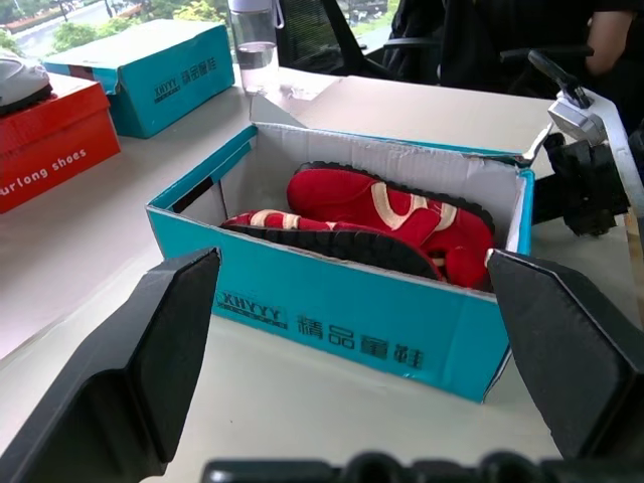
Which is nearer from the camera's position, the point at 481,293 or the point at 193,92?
the point at 481,293

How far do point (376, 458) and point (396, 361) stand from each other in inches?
6.39

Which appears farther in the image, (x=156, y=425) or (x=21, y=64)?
(x=21, y=64)

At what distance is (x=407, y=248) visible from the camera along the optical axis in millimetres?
204

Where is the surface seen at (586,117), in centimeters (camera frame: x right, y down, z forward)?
(15.2, -7.3, 22.5)

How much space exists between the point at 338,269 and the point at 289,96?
457 millimetres

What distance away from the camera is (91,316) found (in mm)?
265

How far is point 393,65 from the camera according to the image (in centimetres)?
113.8

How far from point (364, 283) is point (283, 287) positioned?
47 millimetres

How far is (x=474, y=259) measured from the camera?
0.228 m

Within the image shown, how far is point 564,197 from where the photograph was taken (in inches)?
9.99

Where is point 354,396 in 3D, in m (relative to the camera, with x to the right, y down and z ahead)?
(0.018, 0.083, 0.215)

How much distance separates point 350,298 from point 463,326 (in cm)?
5.3

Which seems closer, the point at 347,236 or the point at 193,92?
the point at 347,236

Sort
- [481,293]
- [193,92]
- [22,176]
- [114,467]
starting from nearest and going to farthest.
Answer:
[114,467] < [481,293] < [22,176] < [193,92]

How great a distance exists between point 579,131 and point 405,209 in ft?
0.367

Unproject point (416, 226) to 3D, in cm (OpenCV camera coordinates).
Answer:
(5.8, -1.0, 24.3)

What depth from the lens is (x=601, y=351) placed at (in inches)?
2.43

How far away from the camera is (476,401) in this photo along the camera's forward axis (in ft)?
0.680

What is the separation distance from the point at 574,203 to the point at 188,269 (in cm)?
25.7

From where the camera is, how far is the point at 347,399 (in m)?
0.213

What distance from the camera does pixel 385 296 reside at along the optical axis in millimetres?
182

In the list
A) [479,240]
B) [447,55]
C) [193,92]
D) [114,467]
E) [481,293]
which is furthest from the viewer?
[447,55]
